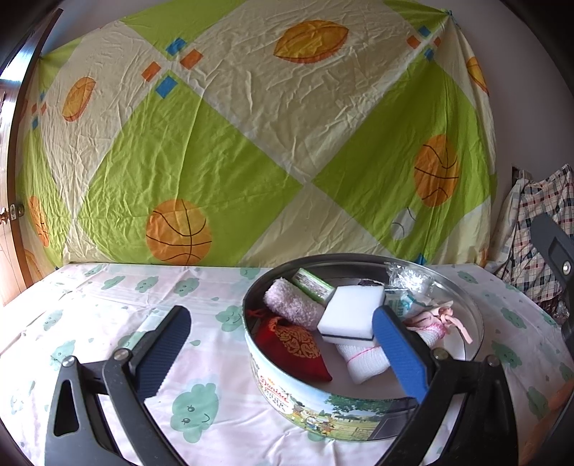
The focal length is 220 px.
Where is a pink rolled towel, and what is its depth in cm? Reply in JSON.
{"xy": [292, 305], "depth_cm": 21.9}
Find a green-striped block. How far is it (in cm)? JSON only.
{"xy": [312, 284], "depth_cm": 27.5}
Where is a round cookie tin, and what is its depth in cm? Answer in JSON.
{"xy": [305, 390], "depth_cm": 11.3}
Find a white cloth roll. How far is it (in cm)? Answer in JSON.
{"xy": [362, 362], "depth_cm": 16.6}
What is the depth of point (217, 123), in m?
0.324
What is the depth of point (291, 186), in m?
0.374
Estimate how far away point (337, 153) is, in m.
0.353
